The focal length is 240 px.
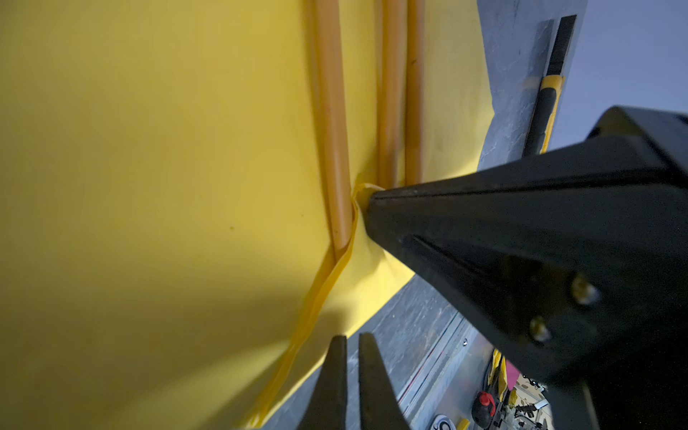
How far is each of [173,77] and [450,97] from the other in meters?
0.125

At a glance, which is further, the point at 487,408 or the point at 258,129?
the point at 487,408

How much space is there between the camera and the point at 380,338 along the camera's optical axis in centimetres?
14.3

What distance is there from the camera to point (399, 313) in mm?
154

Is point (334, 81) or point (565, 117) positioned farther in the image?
point (565, 117)

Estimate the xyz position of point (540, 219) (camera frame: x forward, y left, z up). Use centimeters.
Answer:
(5.8, -4.6, -0.2)

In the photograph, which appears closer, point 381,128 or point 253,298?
point 253,298

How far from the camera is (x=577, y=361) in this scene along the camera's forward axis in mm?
66

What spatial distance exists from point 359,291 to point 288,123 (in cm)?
7.4

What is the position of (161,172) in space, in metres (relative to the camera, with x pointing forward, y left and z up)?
(0.049, 0.038, 0.007)

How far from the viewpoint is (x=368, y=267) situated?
0.110 m

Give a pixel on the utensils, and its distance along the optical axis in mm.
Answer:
[331,130], 73 mm

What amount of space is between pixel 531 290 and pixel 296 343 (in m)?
0.082

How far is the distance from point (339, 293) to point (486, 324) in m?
0.053

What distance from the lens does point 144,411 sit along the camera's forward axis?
2.30 inches

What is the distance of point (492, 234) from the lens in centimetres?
6.4

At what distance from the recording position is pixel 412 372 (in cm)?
20.1

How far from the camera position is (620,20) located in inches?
14.71
